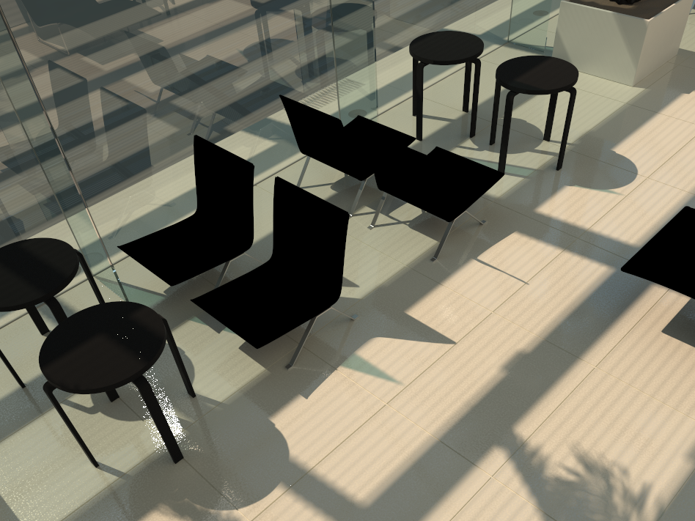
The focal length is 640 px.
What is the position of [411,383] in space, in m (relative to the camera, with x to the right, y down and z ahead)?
(0.42, 0.80, 4.11)

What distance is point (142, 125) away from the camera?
511cm

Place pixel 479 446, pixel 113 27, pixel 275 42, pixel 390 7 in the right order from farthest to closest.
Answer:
pixel 390 7
pixel 275 42
pixel 113 27
pixel 479 446

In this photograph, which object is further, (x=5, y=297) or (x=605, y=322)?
(x=605, y=322)

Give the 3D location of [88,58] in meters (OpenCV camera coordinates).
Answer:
(-1.74, -1.32, 4.64)

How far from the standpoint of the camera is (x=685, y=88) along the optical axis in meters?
7.04

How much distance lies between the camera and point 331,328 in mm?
4571

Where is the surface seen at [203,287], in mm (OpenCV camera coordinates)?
(-1121, 216, 5036)

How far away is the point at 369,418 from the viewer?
3.91 meters

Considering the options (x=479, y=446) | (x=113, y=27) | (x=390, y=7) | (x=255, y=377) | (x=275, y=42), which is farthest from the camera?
(x=390, y=7)

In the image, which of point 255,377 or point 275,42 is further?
point 275,42

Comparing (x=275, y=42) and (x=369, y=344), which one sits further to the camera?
(x=275, y=42)

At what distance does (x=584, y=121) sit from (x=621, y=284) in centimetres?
248

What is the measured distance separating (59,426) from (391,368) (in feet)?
7.17

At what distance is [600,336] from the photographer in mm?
4322

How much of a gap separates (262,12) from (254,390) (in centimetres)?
311

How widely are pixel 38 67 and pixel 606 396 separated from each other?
4186 millimetres

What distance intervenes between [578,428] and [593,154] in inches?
127

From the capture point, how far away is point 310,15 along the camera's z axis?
19.4 ft

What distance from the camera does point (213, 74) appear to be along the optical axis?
5406 millimetres

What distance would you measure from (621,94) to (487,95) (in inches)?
53.8

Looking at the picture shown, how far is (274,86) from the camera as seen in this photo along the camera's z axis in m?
5.90

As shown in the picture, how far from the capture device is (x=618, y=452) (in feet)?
11.7
